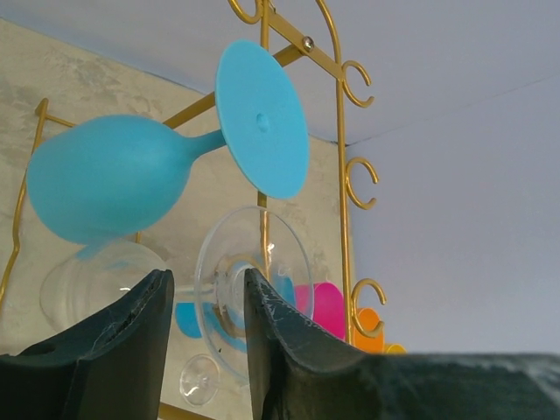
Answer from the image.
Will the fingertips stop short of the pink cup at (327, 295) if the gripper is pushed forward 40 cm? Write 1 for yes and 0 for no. 0
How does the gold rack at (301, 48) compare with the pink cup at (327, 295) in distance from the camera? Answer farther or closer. Closer
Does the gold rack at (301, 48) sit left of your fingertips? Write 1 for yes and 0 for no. 0
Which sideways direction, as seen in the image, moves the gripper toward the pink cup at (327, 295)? Right
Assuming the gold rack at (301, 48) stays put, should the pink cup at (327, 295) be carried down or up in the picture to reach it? Up
